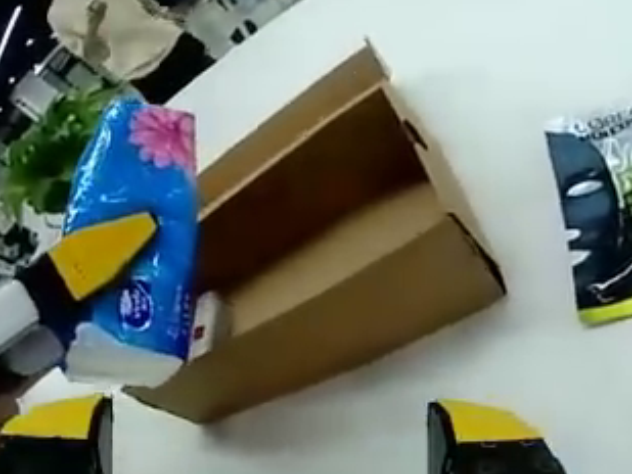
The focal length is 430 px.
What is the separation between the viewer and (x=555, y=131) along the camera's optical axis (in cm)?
28.2

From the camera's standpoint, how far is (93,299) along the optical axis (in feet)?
0.526

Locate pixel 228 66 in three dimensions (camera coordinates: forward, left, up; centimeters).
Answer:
(104.2, 22.2, 44.5)

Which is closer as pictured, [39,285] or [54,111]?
[39,285]

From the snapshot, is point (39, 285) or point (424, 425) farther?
point (424, 425)

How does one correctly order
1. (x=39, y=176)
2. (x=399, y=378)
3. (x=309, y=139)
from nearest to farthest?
1. (x=399, y=378)
2. (x=309, y=139)
3. (x=39, y=176)

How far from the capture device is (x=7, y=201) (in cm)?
76.8

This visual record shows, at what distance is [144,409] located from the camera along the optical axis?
0.438m

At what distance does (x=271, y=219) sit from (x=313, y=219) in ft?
0.128

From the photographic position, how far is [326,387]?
30.9cm

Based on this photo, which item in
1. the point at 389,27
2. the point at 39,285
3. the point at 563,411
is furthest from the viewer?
the point at 389,27

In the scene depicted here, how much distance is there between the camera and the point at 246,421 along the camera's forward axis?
0.336 m

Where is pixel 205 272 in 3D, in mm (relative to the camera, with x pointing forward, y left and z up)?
(437, 114, -38)

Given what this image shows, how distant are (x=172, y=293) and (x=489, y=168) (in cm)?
25.7

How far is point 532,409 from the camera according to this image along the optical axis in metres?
0.205

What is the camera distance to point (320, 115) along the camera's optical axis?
0.477 m

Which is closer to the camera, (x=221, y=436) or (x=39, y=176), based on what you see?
(x=221, y=436)

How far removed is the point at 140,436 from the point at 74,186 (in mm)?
340

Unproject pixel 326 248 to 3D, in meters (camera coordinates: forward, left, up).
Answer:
(0.392, -0.010, -0.010)

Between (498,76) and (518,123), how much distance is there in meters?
0.073

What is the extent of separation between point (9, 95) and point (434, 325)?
6127 millimetres

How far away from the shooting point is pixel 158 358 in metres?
0.169

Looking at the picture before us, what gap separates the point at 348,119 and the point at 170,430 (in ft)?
1.117
